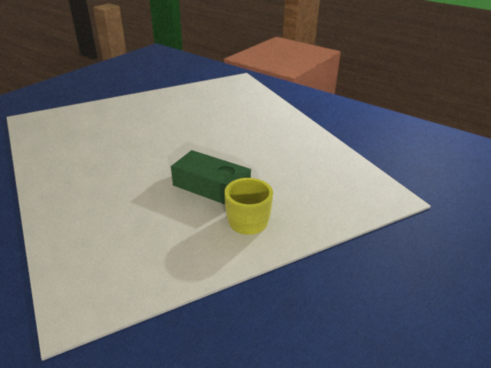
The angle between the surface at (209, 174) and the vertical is 89 deg.
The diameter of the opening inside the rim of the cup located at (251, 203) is 4.3 centimeters.
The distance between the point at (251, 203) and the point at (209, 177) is 5.6 centimeters.
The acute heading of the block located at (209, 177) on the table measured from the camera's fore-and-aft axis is 61 deg.
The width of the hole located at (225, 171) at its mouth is 2.1 centimeters.
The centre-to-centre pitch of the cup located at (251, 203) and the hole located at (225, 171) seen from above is 6.1 centimeters.
